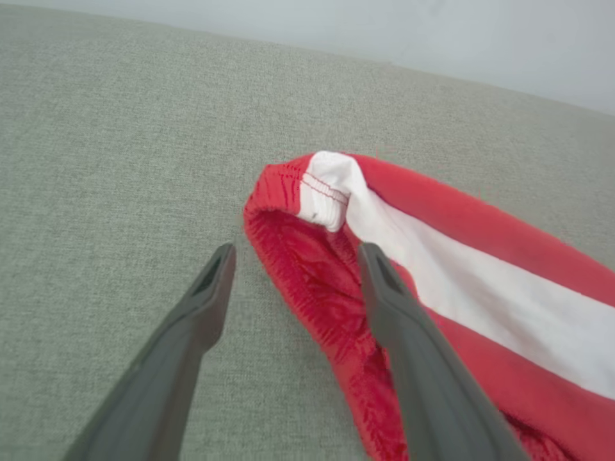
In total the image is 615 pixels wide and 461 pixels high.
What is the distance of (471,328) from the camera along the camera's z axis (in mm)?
130

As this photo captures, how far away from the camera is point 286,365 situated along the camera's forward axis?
0.445 feet

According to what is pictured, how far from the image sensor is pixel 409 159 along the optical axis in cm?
22.2

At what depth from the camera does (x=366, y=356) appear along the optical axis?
12.4 centimetres

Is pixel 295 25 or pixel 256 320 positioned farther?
pixel 295 25

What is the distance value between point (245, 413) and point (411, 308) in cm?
9.0

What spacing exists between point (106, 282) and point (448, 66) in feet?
1.688

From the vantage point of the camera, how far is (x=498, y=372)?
12.5cm

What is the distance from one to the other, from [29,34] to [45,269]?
0.651 feet

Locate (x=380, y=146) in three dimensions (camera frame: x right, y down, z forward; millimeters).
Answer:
(52, -60, 222)

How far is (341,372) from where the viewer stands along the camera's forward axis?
0.125 metres

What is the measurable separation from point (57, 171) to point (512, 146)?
1.081ft

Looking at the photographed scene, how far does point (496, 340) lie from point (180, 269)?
0.475 feet

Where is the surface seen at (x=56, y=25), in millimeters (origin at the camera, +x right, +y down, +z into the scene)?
(-190, -157, 222)

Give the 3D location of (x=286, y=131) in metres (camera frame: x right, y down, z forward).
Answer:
(-0.014, -0.066, 0.208)

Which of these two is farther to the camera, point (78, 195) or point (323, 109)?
point (323, 109)

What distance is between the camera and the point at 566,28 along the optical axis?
415 mm

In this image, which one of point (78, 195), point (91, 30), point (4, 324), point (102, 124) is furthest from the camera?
point (91, 30)

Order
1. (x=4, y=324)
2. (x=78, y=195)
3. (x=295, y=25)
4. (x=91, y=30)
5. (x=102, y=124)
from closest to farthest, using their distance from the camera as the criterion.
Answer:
(x=4, y=324)
(x=78, y=195)
(x=102, y=124)
(x=91, y=30)
(x=295, y=25)

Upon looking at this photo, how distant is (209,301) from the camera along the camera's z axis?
8.0cm

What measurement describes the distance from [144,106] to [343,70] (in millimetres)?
168

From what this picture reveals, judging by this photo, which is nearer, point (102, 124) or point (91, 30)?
point (102, 124)

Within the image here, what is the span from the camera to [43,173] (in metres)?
0.154
